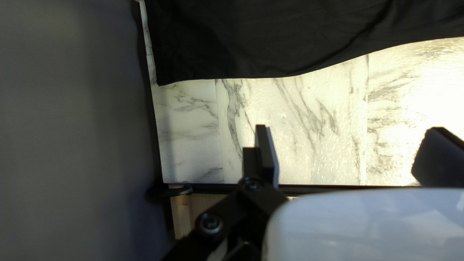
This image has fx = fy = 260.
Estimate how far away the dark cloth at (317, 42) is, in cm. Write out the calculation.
Real size ≈ 51.3 cm
Edge pixels: (152, 42), (410, 42)
Size in the image = 410 − 152 = 258 px
Distance from the camera = focal length × real size ÷ size in the image = 260 × 51.3 ÷ 258 = 51.7 cm
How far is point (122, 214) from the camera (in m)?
0.553
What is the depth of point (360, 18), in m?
0.482
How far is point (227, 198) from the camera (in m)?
0.104
